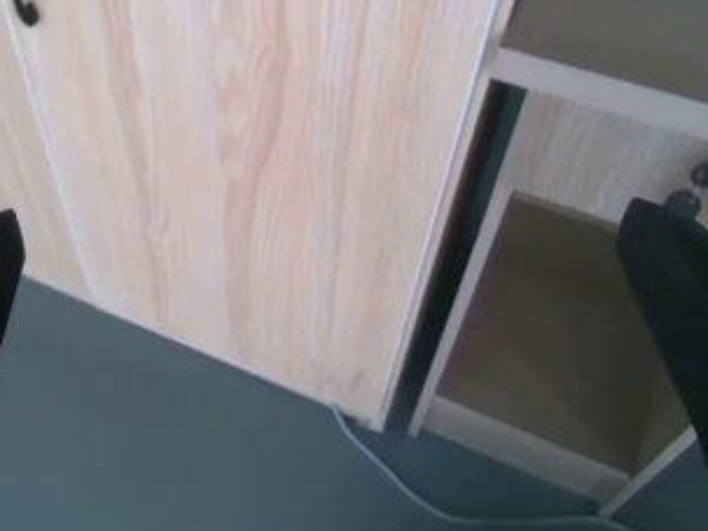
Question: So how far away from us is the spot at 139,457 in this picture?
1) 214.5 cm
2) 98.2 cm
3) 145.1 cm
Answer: 2

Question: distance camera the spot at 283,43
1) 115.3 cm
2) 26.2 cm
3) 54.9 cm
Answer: 3

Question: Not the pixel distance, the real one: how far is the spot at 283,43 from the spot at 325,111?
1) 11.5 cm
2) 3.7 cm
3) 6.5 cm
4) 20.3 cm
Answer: 3

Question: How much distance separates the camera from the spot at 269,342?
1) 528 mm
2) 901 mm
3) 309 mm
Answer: 2

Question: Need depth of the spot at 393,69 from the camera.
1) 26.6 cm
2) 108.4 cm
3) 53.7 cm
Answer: 3

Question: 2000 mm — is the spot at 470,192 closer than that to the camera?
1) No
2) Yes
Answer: 2

